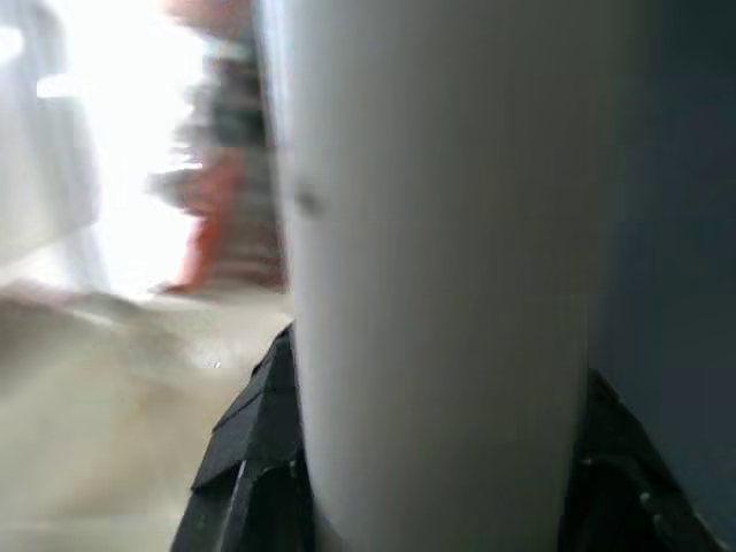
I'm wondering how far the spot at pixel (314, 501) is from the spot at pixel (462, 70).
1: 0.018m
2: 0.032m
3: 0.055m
3
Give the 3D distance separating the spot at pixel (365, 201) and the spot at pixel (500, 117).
0.017m
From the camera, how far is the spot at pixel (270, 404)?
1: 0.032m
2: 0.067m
2
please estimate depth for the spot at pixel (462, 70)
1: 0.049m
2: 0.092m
1
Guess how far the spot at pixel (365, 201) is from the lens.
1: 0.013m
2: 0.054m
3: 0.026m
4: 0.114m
2
